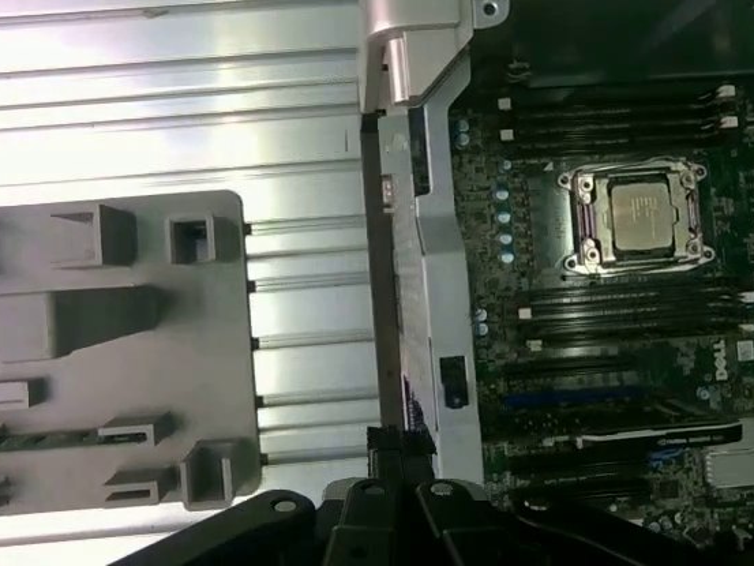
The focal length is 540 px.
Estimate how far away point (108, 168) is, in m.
0.38
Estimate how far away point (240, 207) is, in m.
0.37
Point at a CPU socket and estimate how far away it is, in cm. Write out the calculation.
Position in the image: (637, 207)
Endpoints: (574, 222), (699, 212)
Size in pixels = √((699 - 574)² + (222 - 212)²) = 125 px
Physical size ≈ 8.6 cm
Depth = focal length · physical size / size in pixels = 540 · 8.6 / 125 = 37.2 cm
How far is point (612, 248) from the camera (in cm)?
35.6
